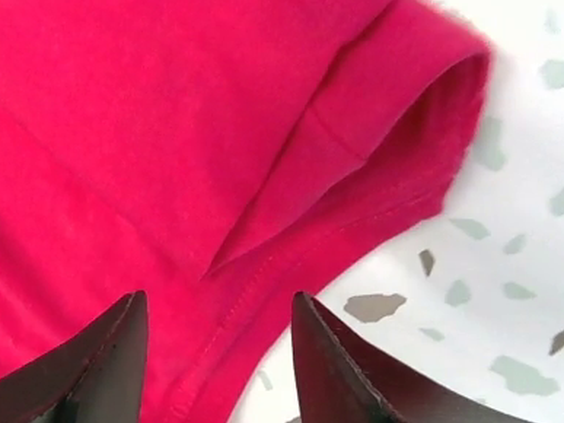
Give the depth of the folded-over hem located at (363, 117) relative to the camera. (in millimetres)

about 174 mm

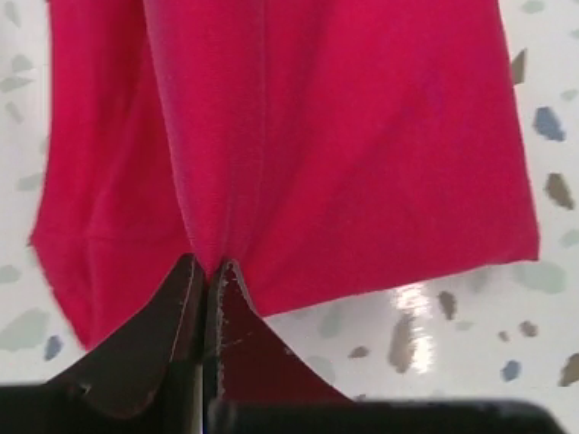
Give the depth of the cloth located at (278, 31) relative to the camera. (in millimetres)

about 257 mm

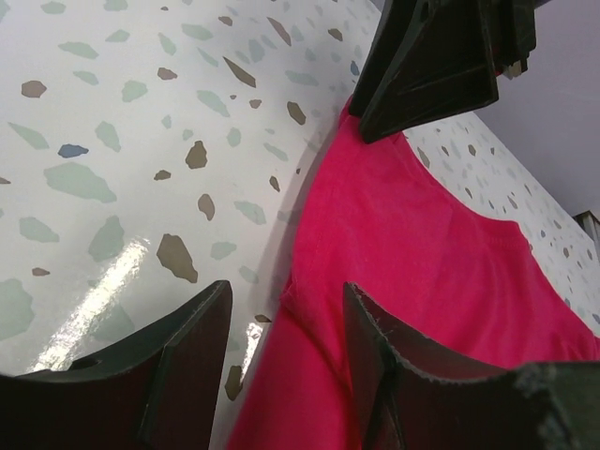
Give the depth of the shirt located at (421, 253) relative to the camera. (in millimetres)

about 247 mm

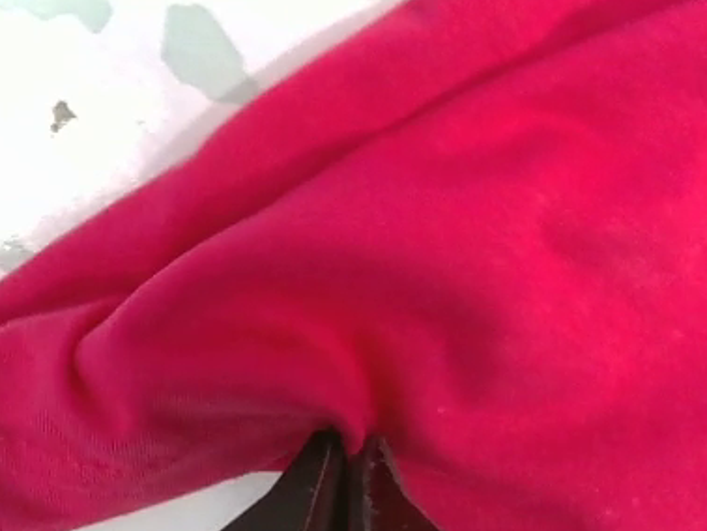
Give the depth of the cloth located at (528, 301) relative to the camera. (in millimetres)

about 133 mm

